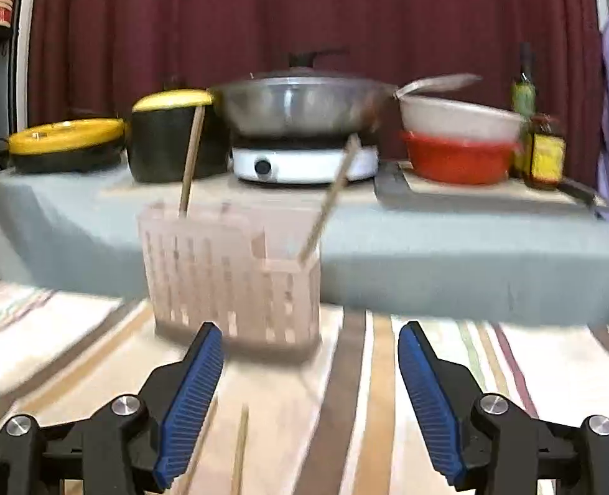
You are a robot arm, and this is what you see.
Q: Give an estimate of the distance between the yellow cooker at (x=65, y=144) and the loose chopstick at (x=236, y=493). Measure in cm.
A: about 75.6 cm
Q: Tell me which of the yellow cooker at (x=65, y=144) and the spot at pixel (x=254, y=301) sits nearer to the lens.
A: the spot at pixel (x=254, y=301)
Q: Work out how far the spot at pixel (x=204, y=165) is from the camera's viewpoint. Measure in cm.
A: about 70.6 cm
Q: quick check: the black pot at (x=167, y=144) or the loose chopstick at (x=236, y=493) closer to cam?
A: the loose chopstick
